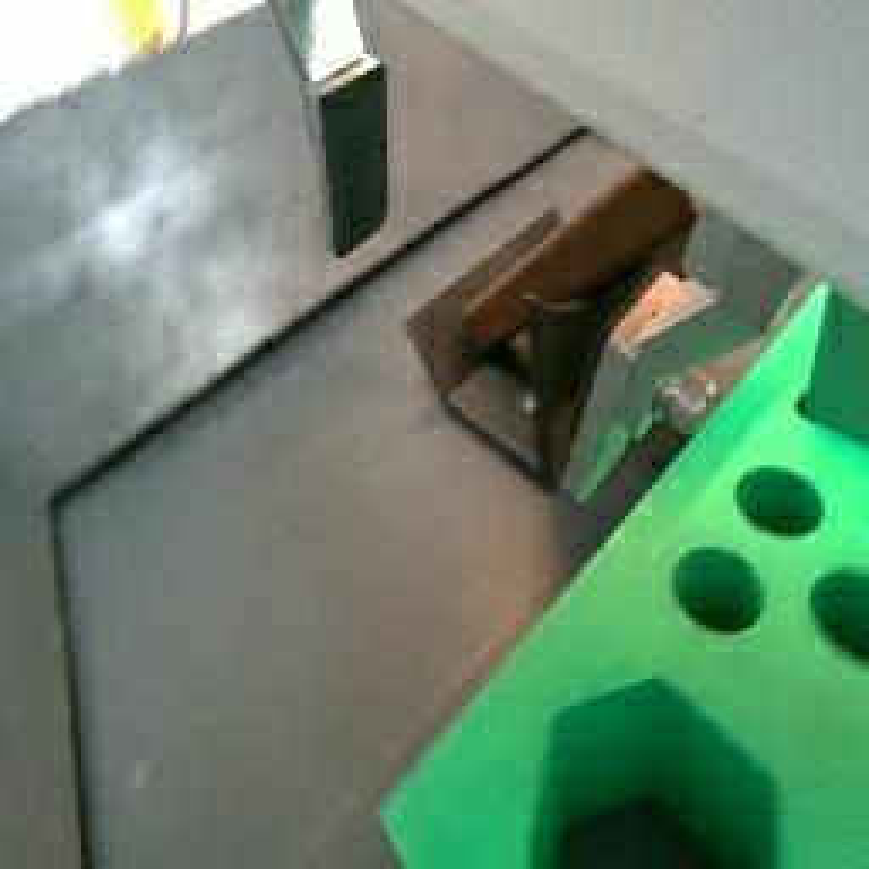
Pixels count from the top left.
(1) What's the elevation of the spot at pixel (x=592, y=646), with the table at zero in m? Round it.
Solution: Roughly 0.05 metres
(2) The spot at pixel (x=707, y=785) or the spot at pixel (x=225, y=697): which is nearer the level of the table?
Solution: The spot at pixel (x=225, y=697)
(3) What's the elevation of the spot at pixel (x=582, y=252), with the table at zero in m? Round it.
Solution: Roughly 0.08 metres
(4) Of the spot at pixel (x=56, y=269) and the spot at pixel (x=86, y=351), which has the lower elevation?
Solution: The spot at pixel (x=86, y=351)
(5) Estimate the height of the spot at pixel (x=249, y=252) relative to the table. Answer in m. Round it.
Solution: Roughly 0.05 metres
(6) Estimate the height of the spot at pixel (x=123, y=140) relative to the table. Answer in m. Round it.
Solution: Roughly 0.12 metres
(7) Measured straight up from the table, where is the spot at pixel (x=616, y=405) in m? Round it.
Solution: Roughly 0.10 metres
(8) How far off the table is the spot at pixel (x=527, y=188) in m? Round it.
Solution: Roughly 0.00 metres
